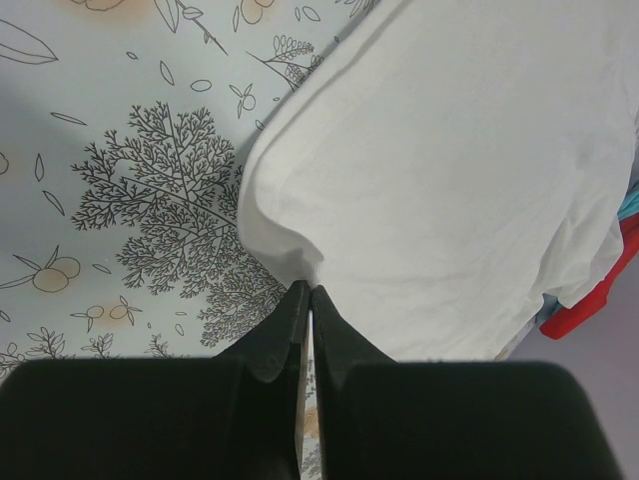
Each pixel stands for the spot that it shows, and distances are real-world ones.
**Q: distance between the point at 269,307 and the point at 176,339?**
0.053 metres.

**Find the real distance, not the image one, between the point at 513,256 and the point at 130,265.**
0.412 metres.

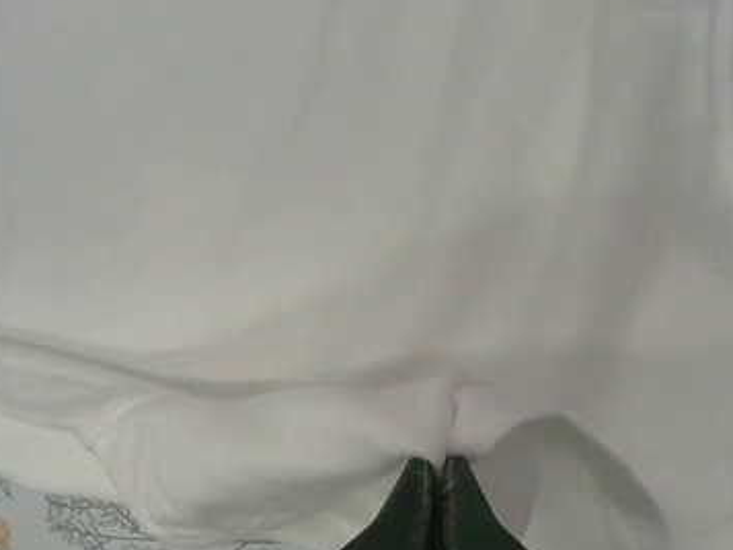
**Q: distance between the point at 155,362 and the point at 493,450?**
0.130 metres.

**Find the real distance, not the image one, between the point at 204,395 and the point at 666,421.**
0.159 metres.

